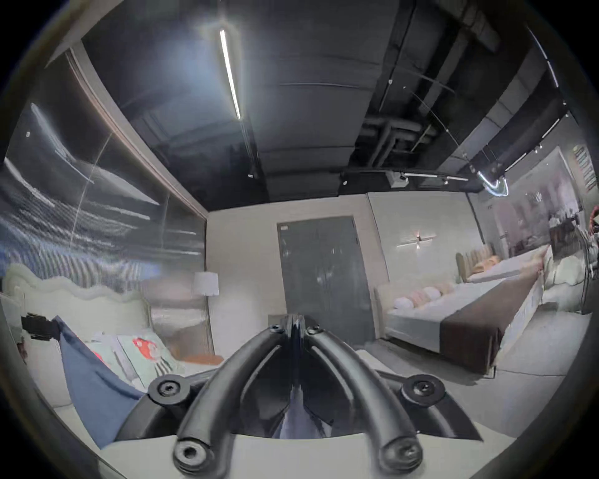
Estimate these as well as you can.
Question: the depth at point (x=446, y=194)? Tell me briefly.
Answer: Point (x=446, y=194) sits about 3.53m away.

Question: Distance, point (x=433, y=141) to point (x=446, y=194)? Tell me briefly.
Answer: The distance is about 1.57m.

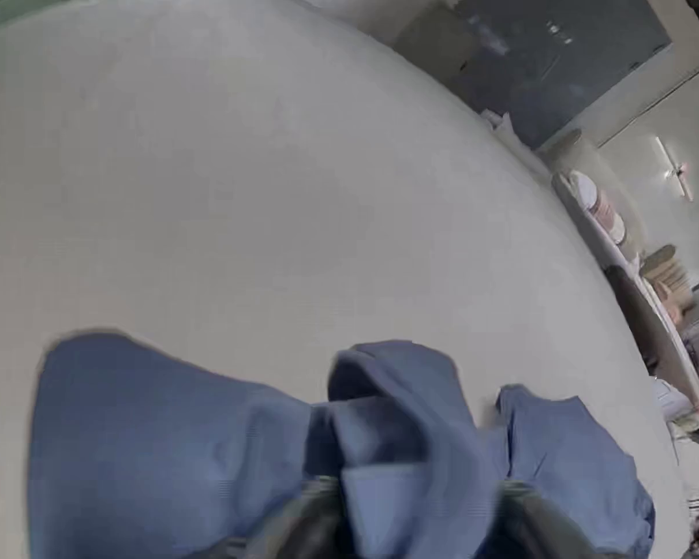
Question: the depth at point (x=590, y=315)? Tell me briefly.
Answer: Point (x=590, y=315) sits about 0.47m away.

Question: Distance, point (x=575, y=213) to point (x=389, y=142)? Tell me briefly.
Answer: The distance is about 2.36m.

